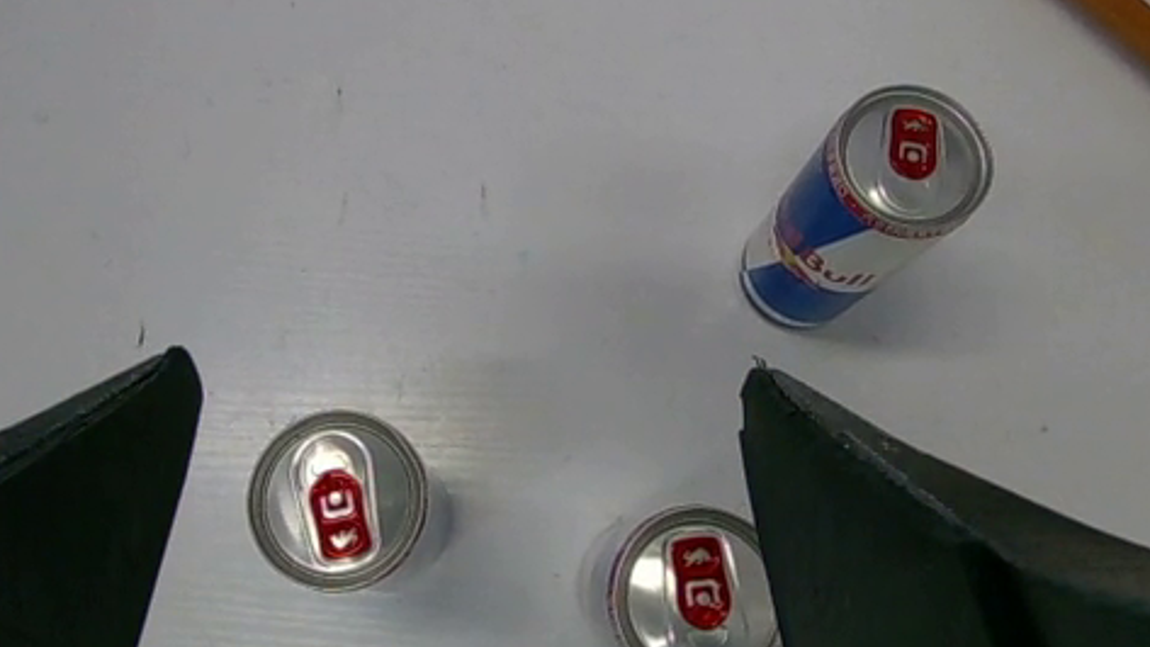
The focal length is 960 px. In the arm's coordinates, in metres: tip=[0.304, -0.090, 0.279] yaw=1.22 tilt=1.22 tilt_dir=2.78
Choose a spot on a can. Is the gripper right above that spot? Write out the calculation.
Can: pixel (900, 169)
Spot straight below the gripper: (468, 522)
Offset right in the picture ~ 0.137 m
Offset up in the picture ~ 0.102 m
Picture right, in the arm's axes = (cos(yaw), sin(yaw)) = (cos(1.22), sin(1.22)) = (0.344, 0.939)
Picture up, in the arm's axes = (-sin(yaw), cos(yaw)) = (-0.939, 0.344)
Move = offset right * picture right + offset up * picture up = 0.137 * (0.344, 0.939) + 0.102 * (-0.939, 0.344) = (-0.049, 0.164) m
Target = tip + move = (0.304, -0.090) + (-0.049, 0.164) = (0.255, 0.074) m
Length of the move = sqrt((-0.049)**2 + 0.164**2) = 0.171 m
Lined up (within 0.02 m)? 0.171 >= 0.02, so no
